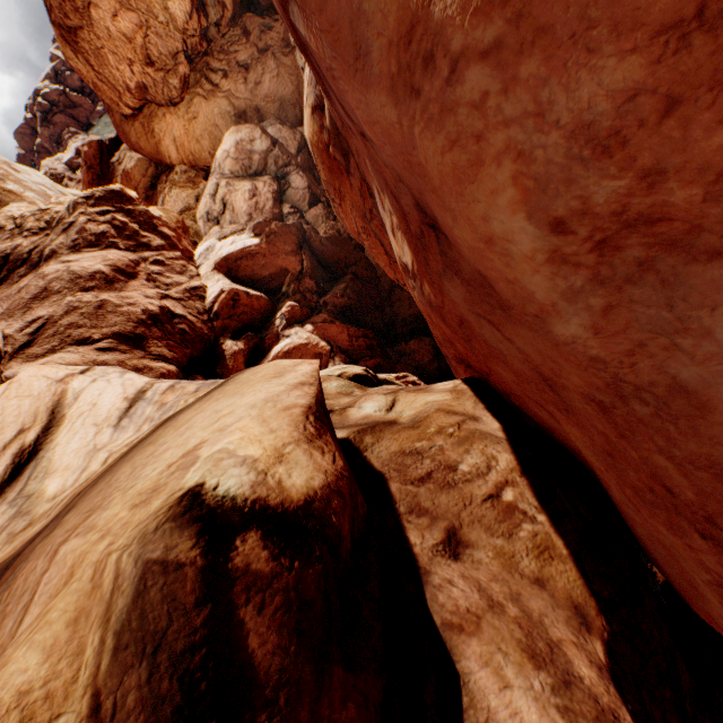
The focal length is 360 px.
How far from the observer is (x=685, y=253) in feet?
8.21

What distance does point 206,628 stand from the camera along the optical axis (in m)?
2.37

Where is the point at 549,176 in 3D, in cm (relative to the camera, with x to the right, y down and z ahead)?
(130, -128, 251)

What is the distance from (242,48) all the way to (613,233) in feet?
137

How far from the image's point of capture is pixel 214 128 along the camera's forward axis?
3372 cm

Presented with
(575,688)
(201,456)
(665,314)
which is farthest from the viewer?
(575,688)

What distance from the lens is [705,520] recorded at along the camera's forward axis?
304 cm

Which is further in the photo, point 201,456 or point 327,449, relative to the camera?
point 327,449

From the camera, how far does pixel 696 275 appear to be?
2.51m

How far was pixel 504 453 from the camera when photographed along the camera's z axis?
19.6ft

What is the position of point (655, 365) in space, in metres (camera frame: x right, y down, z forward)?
(2.41, 0.03, 2.96)

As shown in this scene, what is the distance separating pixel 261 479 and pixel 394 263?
918 cm

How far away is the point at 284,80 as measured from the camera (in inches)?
1312

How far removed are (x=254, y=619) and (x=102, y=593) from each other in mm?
1100

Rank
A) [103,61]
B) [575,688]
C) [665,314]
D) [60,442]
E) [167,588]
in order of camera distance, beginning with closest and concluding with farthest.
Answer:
[167,588], [665,314], [575,688], [60,442], [103,61]

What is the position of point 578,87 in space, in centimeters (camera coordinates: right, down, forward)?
(126, -159, 209)

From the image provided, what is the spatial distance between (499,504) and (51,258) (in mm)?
24261

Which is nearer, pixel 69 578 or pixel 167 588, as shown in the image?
pixel 167 588

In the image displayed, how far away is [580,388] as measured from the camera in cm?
380

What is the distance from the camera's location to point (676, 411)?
9.74 feet

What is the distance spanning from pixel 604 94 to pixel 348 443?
5347 millimetres

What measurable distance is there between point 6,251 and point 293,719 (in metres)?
26.9

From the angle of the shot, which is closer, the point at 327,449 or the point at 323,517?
the point at 323,517
